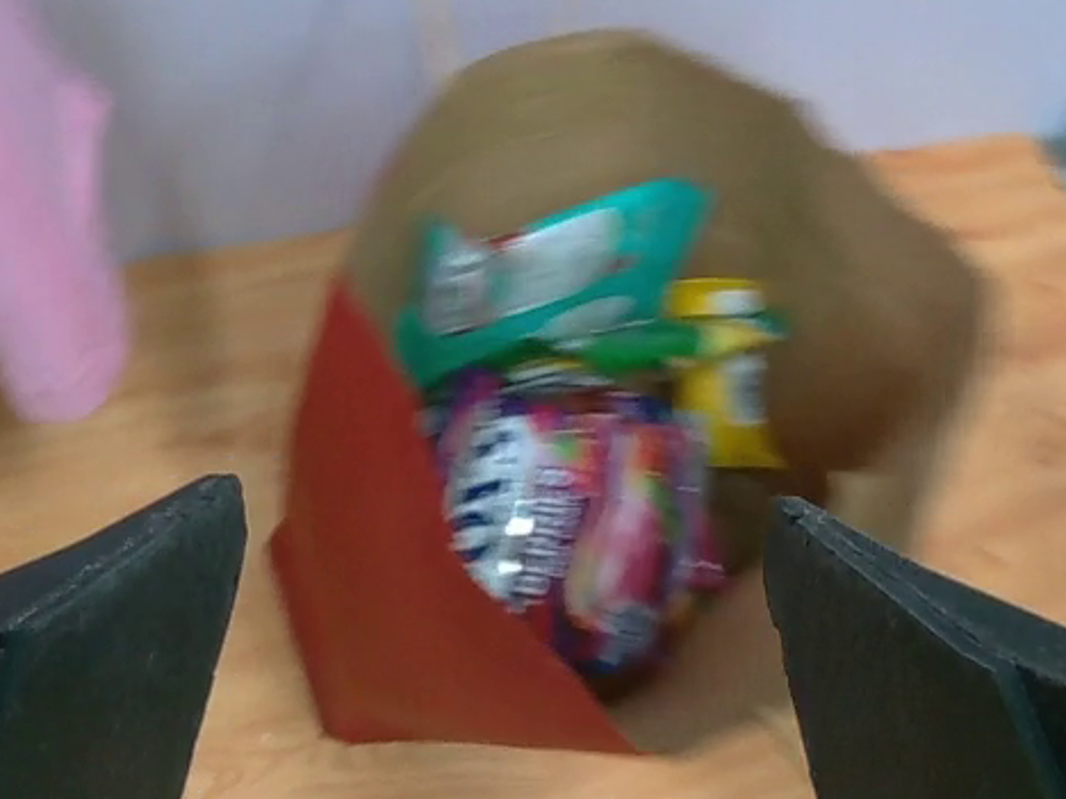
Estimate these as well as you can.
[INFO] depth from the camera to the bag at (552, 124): 43 cm.
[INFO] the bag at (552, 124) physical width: 22 cm.
